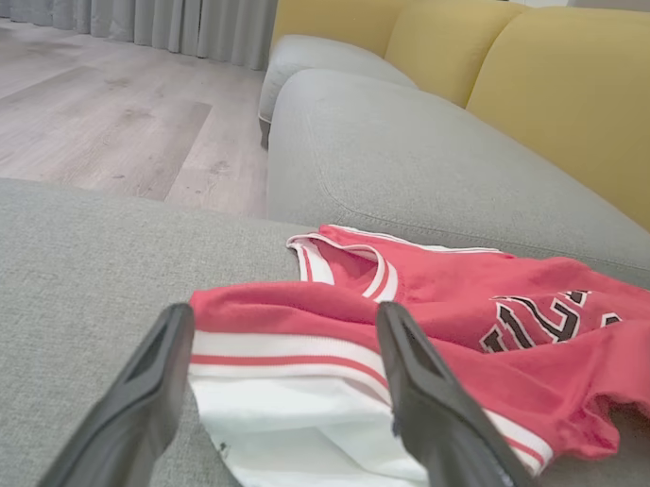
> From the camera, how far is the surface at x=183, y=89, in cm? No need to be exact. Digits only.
239
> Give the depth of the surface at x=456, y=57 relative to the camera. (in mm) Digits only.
1710
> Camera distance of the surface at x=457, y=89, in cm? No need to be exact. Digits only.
166
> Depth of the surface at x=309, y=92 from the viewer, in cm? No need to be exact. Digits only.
113
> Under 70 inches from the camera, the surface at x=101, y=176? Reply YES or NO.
YES
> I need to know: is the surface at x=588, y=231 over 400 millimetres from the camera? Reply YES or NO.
YES
